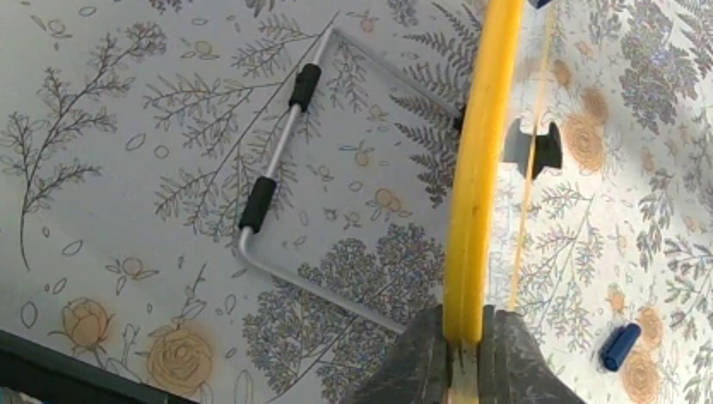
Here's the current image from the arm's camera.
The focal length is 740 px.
Say the depth of the spot at (45,242). Give it in metres.
The spot at (45,242) sits about 0.310m away.
Say the depth of the spot at (630,235). Give it in metres.
The spot at (630,235) sits about 0.519m away.
Say the depth of the spot at (612,45). Give it in metres.
The spot at (612,45) sits about 0.593m away.
Say the depth of the spot at (19,303). Give it in metres.
The spot at (19,303) sits about 0.297m away.
Say the depth of the spot at (194,122). Give it in metres.
The spot at (194,122) sits about 0.363m away.
Say the depth of the spot at (332,399). Give it in metres.
The spot at (332,399) sits about 0.350m away.
Can you tell how far the spot at (700,64) is from the camera (metres)?
0.672m.
Next, the distance between the spot at (700,64) and the spot at (332,399). Give it in metres.
About 0.522m apart.
